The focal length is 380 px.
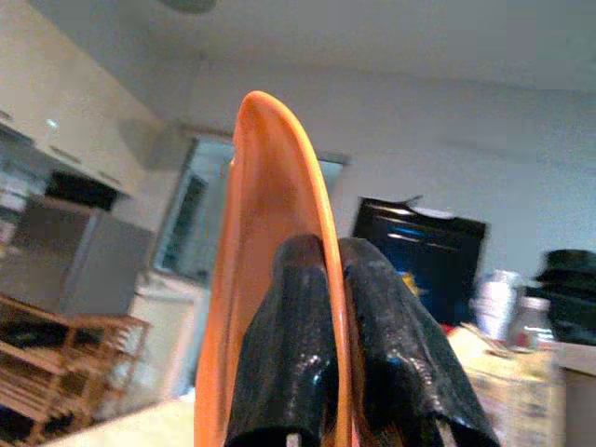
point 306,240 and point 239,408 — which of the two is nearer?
point 239,408

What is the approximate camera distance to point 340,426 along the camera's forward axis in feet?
0.203

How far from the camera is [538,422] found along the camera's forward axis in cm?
46.7

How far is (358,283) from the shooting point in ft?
0.229

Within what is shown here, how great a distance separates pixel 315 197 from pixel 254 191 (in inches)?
3.40

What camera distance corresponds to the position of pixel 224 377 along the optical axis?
18.3 centimetres

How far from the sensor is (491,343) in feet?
1.982

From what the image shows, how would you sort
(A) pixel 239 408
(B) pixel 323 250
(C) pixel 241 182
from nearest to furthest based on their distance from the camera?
(A) pixel 239 408
(B) pixel 323 250
(C) pixel 241 182

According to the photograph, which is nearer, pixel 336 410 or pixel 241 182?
pixel 336 410

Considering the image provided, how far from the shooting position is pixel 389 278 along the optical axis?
0.071 m

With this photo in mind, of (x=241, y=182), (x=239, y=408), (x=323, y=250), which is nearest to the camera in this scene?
(x=239, y=408)

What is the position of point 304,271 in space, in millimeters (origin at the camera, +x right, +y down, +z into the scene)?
(1, 10, 70)

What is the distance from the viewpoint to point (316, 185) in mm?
90

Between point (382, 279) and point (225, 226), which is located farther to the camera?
point (225, 226)

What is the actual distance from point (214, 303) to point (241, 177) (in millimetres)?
70

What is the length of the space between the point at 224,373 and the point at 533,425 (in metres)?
0.473

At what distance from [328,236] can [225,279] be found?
127 millimetres

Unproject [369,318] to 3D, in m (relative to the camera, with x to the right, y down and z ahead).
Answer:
(0.012, 0.017, 0.063)

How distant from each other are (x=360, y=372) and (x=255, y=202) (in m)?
0.123

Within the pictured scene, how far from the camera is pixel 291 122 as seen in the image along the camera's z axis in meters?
0.107

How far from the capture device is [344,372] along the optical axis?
2.51 inches

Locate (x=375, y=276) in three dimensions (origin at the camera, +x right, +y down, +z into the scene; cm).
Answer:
(1.4, 1.1, 7.0)
